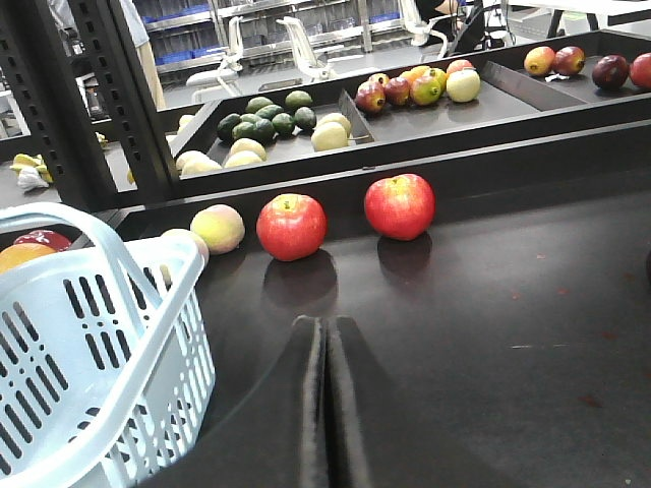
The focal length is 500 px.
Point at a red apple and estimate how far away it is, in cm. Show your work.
Pixel: (399, 202)
Edge pixels: (364, 207), (434, 207)
Size in the image = 434 − 364 = 70 px
Real size ≈ 9.6 cm
Distance from the camera = focal length × real size ÷ size in the image = 500 × 9.6 ÷ 70 = 68.6 cm
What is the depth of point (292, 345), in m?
0.10
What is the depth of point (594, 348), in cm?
46.0
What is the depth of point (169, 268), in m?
0.48
